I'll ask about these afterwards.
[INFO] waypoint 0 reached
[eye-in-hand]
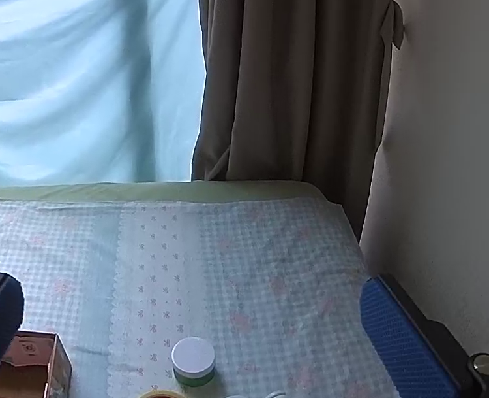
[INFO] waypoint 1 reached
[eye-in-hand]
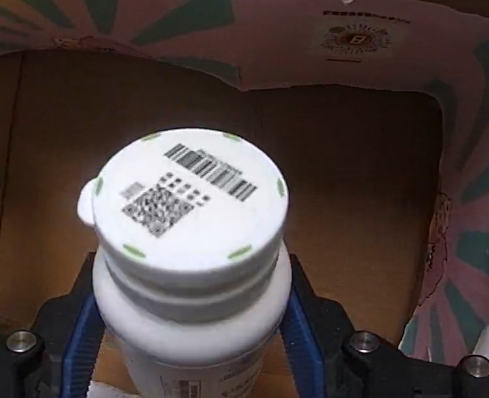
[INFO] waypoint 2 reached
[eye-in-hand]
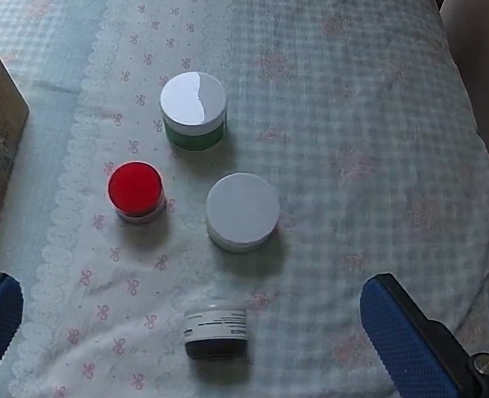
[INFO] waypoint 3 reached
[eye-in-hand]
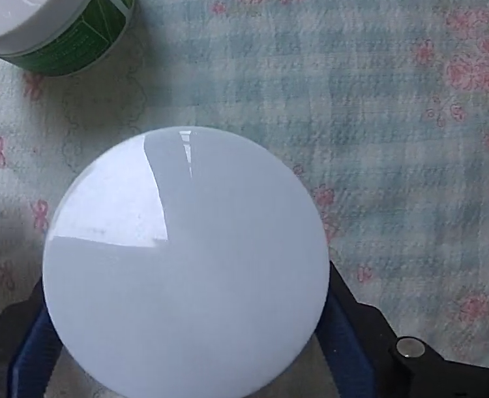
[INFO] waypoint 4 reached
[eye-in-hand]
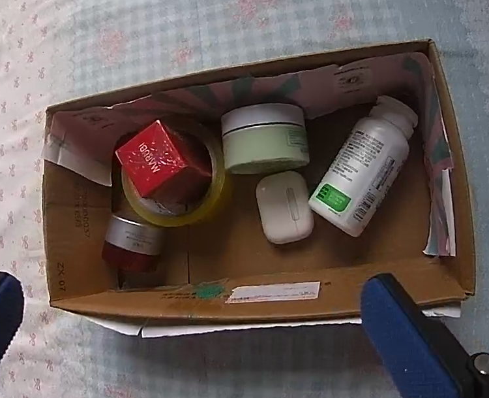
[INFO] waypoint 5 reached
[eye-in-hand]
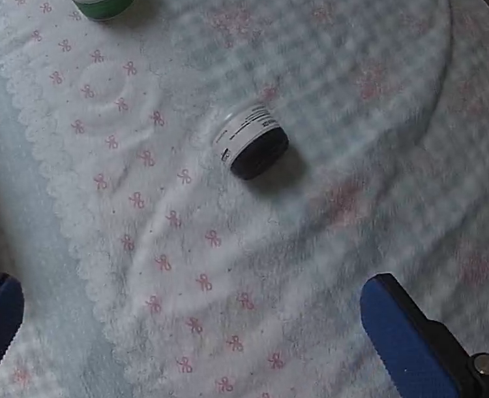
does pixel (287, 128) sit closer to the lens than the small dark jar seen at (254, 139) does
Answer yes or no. No.
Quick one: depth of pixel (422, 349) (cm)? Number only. 8
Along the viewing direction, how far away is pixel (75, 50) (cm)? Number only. 36
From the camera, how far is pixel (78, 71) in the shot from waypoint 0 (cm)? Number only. 104
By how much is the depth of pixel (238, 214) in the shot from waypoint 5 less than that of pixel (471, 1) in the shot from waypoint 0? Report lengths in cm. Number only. 26
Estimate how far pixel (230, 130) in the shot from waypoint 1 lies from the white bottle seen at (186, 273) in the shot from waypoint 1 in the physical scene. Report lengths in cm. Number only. 12
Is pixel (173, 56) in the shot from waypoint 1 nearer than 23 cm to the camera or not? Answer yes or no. Yes.
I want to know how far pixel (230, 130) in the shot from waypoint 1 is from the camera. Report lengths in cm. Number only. 18
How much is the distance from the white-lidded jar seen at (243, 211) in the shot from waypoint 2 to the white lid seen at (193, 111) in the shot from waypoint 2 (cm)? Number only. 11
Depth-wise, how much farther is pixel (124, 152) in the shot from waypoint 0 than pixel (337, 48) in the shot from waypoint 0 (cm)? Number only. 29
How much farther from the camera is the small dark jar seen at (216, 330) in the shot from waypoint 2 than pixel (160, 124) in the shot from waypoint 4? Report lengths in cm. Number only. 4
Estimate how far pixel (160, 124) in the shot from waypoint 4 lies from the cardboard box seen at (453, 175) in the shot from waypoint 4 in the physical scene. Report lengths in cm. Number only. 20
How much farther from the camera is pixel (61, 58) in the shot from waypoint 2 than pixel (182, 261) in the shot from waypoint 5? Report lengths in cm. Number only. 12
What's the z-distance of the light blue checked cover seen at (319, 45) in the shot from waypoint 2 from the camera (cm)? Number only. 49
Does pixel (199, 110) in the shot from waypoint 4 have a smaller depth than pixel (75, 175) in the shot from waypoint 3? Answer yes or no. No.
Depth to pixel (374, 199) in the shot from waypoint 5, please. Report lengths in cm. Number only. 33
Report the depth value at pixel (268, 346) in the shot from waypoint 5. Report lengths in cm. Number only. 33
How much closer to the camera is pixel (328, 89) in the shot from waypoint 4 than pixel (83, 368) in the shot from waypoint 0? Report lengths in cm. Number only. 31
